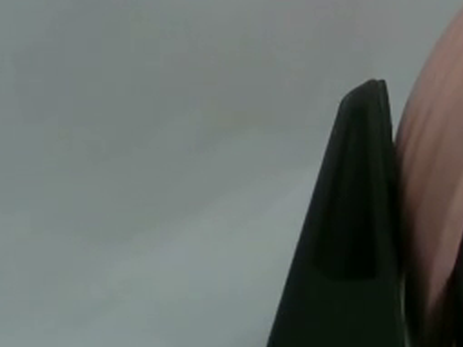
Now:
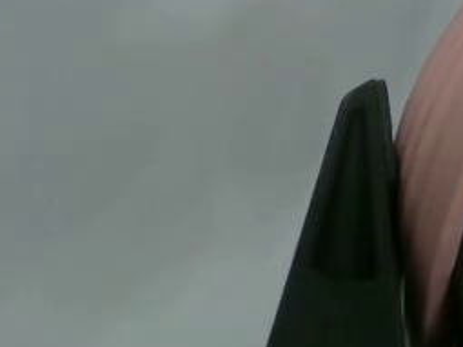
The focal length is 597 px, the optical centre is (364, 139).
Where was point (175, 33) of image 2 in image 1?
out of view
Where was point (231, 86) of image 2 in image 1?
[320, 43]
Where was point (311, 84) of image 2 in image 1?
[386, 60]
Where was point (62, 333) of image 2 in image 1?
[83, 260]
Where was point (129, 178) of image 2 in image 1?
[199, 115]
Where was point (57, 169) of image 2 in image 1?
[139, 89]
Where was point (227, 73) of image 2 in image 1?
[322, 29]
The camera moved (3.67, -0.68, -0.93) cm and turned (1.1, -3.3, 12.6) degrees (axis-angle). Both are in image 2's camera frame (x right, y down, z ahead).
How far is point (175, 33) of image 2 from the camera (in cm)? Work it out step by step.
Same point in image 1: out of view, so can't triangulate
Estimated depth ≈ 17.5 cm
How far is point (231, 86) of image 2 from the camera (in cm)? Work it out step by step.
Same point in image 1: (320, 43)
Lens distortion: small
Corrected for the turn = (320, 43) rotated by (-1.1, 3.3, -12.6) degrees = (336, 63)
Disparity in x = 336 - 231 = 105 px
Pixels from centre = 336 - 364 = -28 px
Depth = (focal length × move right - pixels from centre × move ahead) / disparity = (597 × 3.67 - (-28) × (-0.93)) / 105 = (2190.99 - 26.04) / 105 = 2164.95 / 105 = 20.6 cm
